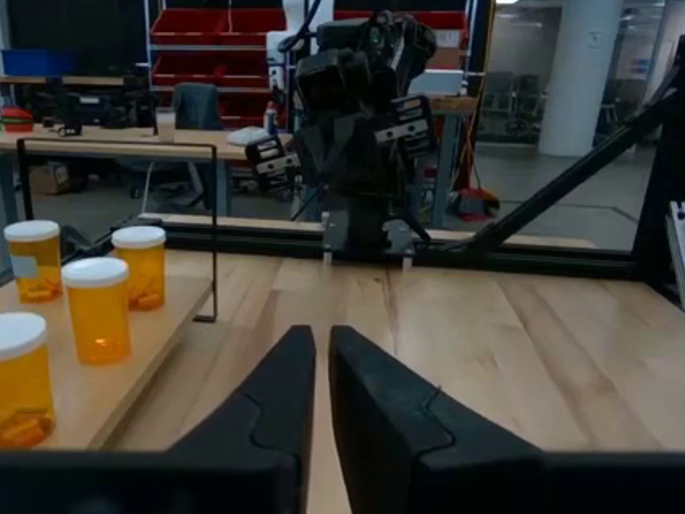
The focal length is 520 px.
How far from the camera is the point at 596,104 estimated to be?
15.596 ft

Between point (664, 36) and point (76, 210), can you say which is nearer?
point (76, 210)

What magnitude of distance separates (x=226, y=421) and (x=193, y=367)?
0.40 m

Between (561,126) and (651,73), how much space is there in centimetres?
86.8

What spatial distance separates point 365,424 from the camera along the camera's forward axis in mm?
79

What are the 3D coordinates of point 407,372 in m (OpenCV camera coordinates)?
(0.010, 0.018, 0.084)

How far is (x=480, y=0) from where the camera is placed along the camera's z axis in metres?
4.23

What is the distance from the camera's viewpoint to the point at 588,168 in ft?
2.23

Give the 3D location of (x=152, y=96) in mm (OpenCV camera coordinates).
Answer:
(-854, -725, 2278)

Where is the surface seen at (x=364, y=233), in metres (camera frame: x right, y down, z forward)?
(0.028, -0.032, 0.720)

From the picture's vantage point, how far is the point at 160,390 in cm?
40.8

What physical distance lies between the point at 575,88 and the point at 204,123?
3.52 metres

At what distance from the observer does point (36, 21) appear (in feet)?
13.53

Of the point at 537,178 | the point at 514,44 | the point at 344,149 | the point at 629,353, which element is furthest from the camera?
the point at 514,44

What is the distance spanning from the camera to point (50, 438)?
0.28 metres

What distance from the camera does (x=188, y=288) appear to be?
1.626 ft

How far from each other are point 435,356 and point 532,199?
304mm

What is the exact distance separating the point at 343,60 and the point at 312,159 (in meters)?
0.10

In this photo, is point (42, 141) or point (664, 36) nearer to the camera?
point (42, 141)

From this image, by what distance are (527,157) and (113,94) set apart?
3938 mm

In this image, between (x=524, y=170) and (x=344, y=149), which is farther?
(x=524, y=170)

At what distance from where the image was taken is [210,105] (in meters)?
2.61

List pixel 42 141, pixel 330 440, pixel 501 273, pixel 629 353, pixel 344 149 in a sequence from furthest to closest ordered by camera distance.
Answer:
pixel 42 141
pixel 501 273
pixel 629 353
pixel 344 149
pixel 330 440
